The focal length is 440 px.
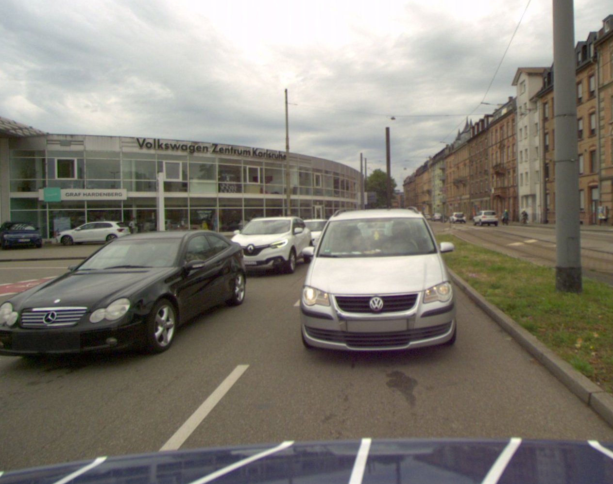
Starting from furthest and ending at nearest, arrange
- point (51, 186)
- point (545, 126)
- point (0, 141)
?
point (545, 126), point (51, 186), point (0, 141)

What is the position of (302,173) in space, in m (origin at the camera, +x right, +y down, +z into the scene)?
(0.01, -7.37, 47.53)

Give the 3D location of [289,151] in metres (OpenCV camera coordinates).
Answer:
(-1.14, -7.86, 38.55)

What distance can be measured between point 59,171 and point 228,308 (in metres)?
33.7

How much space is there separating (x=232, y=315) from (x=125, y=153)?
28.2 meters

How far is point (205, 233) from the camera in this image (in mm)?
34983

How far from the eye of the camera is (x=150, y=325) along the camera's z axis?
17.4 ft

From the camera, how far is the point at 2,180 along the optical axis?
31337 mm

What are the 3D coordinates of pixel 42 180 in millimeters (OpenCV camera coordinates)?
(-16892, -4093, 31514)

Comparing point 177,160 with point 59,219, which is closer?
point 59,219

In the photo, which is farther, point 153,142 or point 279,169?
point 279,169

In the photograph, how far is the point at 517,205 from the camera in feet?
177

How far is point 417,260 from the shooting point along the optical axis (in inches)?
251

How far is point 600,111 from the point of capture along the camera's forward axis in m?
33.5

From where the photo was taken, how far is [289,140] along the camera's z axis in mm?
38493

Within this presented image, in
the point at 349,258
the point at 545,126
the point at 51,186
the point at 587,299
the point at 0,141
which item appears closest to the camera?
the point at 349,258

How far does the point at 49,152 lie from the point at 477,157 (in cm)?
6316

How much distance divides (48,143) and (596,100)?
41933 mm

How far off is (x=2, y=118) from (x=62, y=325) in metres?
26.7

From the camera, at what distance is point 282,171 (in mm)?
41296

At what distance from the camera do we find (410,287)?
4.60m

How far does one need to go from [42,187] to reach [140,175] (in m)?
6.00

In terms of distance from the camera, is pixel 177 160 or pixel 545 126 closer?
pixel 177 160
